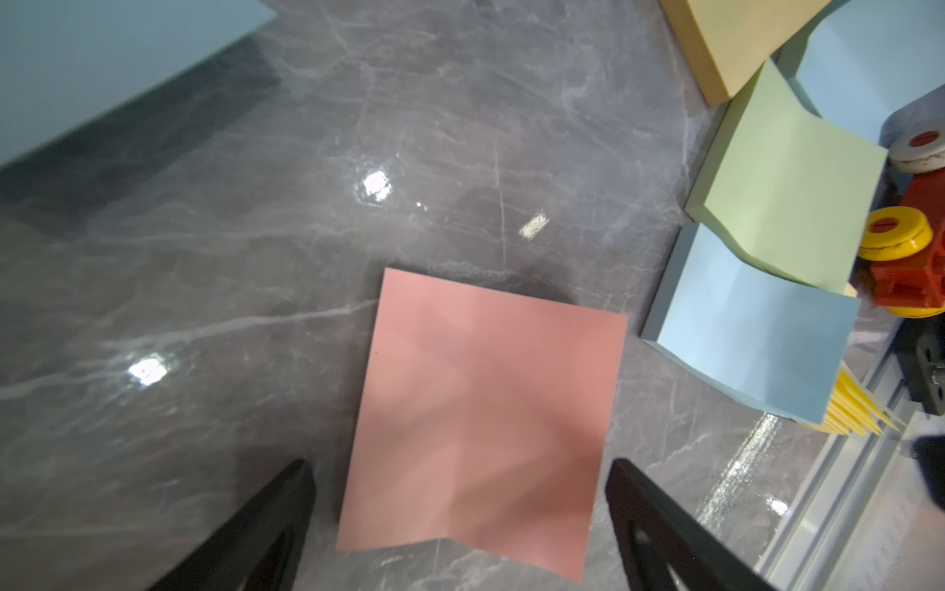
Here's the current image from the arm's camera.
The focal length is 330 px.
**To close the gap between the green page at pixel (789, 175) and the pink page at pixel (490, 382) by moving only the green page at pixel (789, 175), which way should the arm slide it in the image, right or left?**
left

**Quick one: tapping the pink page at pixel (490, 382) to move it farther from the green page at pixel (789, 175). left or right side, as seen in the image?**
right

